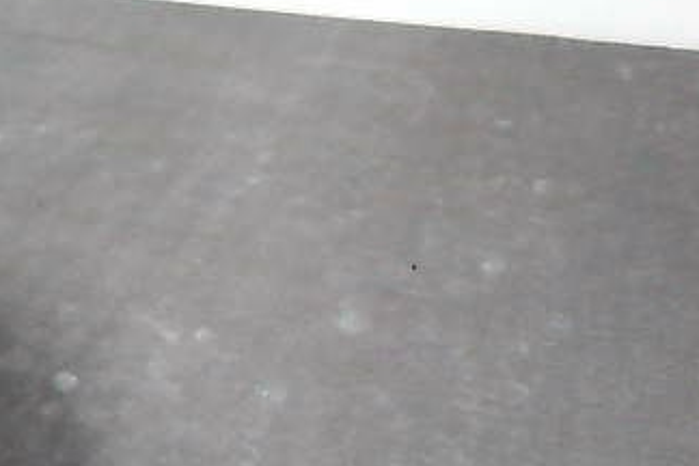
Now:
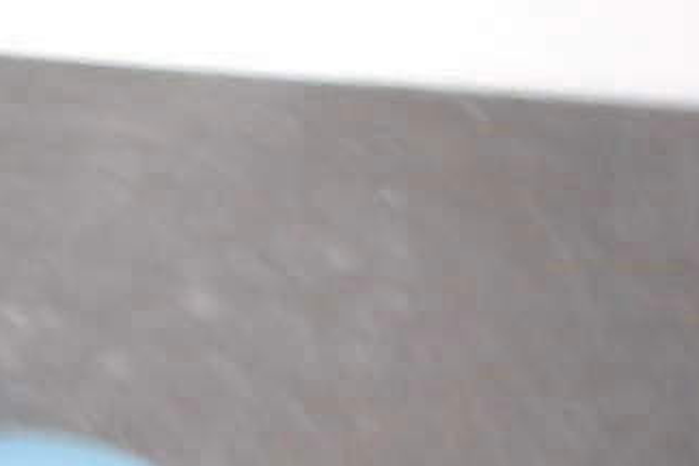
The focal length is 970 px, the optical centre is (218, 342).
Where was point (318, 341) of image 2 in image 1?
[472, 368]
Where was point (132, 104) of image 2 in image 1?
[258, 61]
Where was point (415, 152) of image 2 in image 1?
[562, 124]
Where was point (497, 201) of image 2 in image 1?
[653, 191]
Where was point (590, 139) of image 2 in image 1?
out of view
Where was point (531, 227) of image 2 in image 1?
[691, 225]
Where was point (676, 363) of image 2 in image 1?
out of view
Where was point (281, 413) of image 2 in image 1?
[440, 454]
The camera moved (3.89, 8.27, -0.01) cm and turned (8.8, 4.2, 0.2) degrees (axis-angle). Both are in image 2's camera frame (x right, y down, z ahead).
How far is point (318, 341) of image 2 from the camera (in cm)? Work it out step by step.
Match in image 1: (472, 368)
Lens distortion: small
With the camera's turn undone = (472, 368) rotated by (-8.8, -4.2, -0.2) degrees = (401, 517)
Parallax in y = 517 − 341 = 176 px
Pixels from centre = 517 − 342 = 175 px
Depth = (focal length × move down − pixels from centre × move ahead) ÷ parallax = (970 × 8.27 − 175 × (-0.01)) ÷ 176 = (8021.9 − (-1.75)) ÷ 176 = 8023.65 ÷ 176 = 45.6 cm
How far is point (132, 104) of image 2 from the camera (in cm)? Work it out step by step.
Match in image 1: (258, 61)
Lens distortion: small
With the camera's turn undone = (258, 61) rotated by (-8.8, -4.2, -0.2) degrees = (186, 217)
Parallax in y = 217 − 104 = 113 px
Pixels from centre = 217 − 342 = -125 px
Depth = (focal length × move down − pixels from centre × move ahead) ÷ parallax = (970 × 8.27 − (-125) × (-0.01)) ÷ 113 = (8021.9 − 1.25) ÷ 113 = 8020.65 ÷ 113 = 71.0 cm
